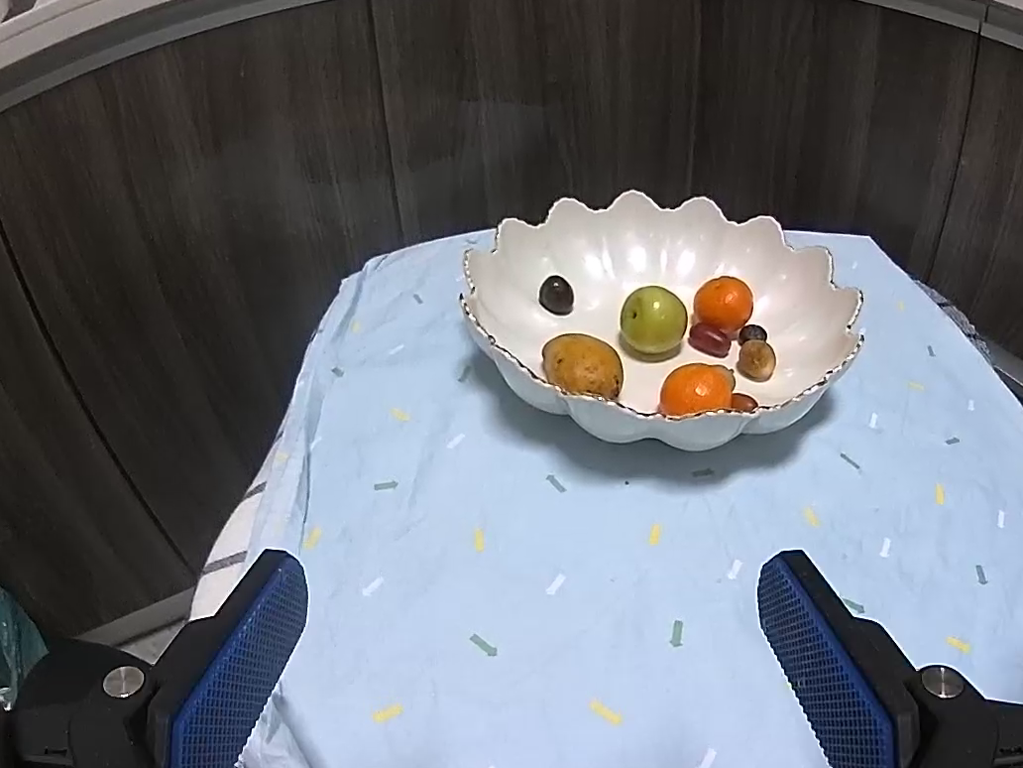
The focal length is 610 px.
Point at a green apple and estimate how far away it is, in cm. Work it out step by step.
Position in the image: (651, 312)
Endpoints: (637, 352), (668, 290)
Apparent size = sqrt((668 - 637)^2 + (352 - 290)^2) = 69 px
Actual size: about 4.9 cm
Depth = focal length * actual size / apparent size = 610 * 4.9 / 69 = 43.3 cm
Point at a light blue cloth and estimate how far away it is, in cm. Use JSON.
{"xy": [530, 750], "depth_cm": 23.2}
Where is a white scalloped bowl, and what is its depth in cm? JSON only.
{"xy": [619, 249], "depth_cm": 50.9}
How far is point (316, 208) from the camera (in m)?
0.566
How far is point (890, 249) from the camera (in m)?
0.593
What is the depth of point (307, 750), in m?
0.228
